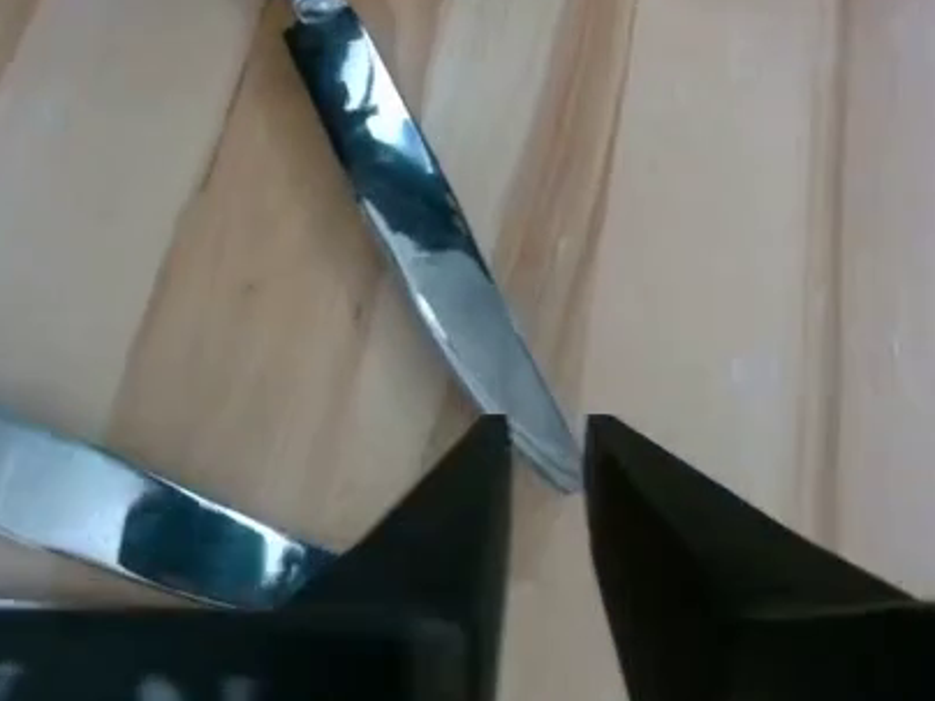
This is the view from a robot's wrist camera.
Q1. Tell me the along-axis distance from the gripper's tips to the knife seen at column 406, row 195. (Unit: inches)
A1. 1.8

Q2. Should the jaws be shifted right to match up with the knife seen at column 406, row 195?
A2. No.

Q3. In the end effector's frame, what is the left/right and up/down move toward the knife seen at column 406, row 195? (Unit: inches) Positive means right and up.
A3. (-1.0, 1.2)

